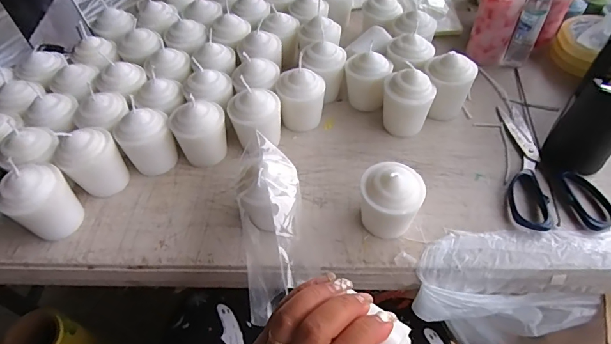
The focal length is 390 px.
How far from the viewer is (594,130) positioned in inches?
15.23

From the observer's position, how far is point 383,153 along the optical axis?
0.458 metres

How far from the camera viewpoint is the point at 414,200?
1.139ft

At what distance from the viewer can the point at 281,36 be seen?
52.9 cm

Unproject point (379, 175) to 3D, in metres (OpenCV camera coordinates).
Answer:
(0.067, 0.003, 0.353)

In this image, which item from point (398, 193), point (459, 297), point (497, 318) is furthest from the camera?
point (497, 318)

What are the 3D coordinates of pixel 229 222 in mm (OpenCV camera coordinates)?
(-79, 52, 406)

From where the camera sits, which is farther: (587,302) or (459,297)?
(587,302)

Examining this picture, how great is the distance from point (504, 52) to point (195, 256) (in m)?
0.485

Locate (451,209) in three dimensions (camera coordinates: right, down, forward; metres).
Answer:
(0.150, 0.039, 0.403)

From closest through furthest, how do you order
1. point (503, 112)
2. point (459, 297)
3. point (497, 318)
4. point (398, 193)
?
point (398, 193) → point (459, 297) → point (497, 318) → point (503, 112)

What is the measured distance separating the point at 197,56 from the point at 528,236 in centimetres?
42.3

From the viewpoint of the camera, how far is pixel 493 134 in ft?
1.527

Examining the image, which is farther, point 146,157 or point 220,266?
point 146,157

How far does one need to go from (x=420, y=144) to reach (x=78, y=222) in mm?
387

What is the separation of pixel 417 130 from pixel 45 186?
1.301 feet

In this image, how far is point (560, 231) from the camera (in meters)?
0.380

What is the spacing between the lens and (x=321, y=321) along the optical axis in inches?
8.53

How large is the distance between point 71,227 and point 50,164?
0.067 metres

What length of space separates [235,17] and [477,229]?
15.65 inches

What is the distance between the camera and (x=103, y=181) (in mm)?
419

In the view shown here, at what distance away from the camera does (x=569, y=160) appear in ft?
1.354

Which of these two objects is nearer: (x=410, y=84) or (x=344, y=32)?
(x=410, y=84)
